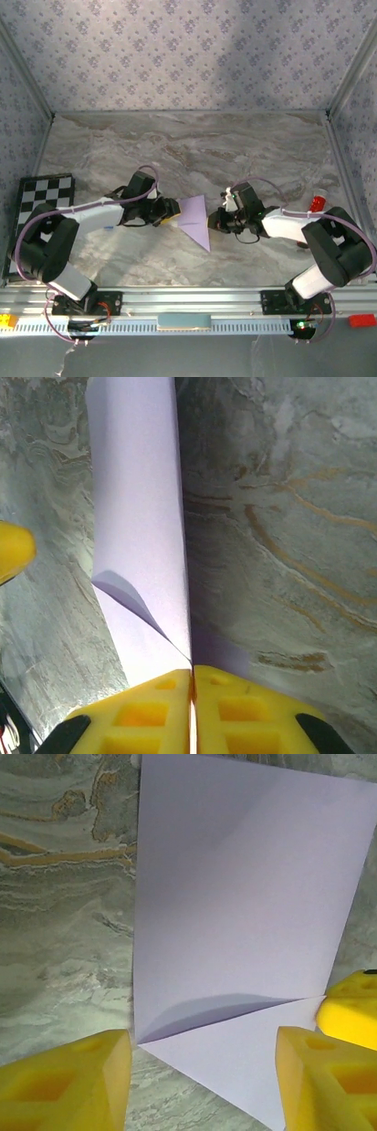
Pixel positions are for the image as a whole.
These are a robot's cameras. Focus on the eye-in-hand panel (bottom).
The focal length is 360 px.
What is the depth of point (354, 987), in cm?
18.8
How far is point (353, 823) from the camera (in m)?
0.194
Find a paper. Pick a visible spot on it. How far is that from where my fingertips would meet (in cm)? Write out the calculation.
Where the fingertips would meet: at (201, 1047), depth: about 9.3 cm
Paper: at (251, 894), depth: about 15.4 cm
Forward = object depth - fingertip depth = 15.4 - 9.3 = 6.1 cm
Right of the fingertips: about 2.2 cm
Down from the fingertips: about -4.2 cm
Distance = sqrt(forward^2 + right^2 + down^2) = sqrt(6.1^2 + 2.2^2 + (-4.2)^2) = 7.7 cm
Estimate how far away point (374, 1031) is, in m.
0.159
